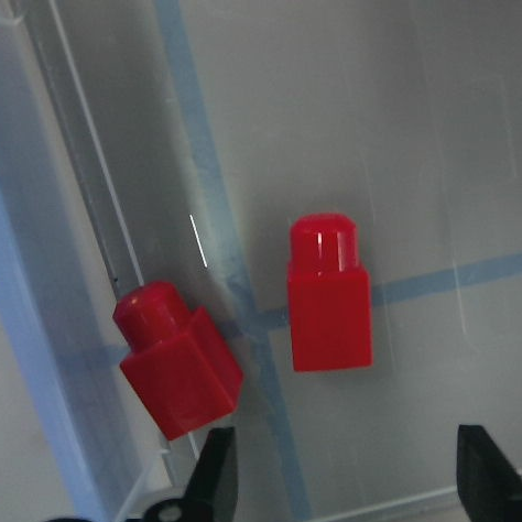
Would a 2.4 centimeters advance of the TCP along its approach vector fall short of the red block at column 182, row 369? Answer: Yes
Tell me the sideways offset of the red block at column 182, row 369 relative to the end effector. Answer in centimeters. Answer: Roughly 6.0 centimeters to the left for the red block at column 182, row 369.
